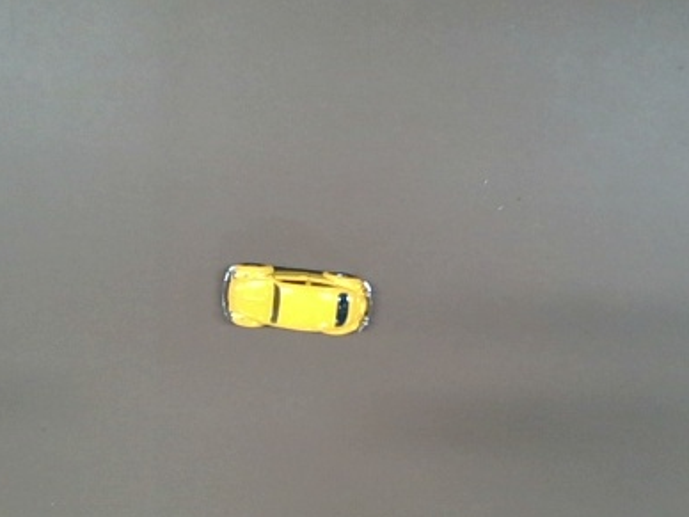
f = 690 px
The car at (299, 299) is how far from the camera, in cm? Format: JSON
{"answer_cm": 50.2}
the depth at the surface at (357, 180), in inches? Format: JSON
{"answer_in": 20.7}
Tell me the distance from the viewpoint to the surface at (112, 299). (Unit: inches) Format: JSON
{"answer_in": 20.8}
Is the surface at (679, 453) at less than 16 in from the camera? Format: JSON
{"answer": false}
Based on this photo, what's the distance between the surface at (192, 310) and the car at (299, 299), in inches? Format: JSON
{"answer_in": 3.6}
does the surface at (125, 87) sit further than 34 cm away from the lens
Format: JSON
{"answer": true}
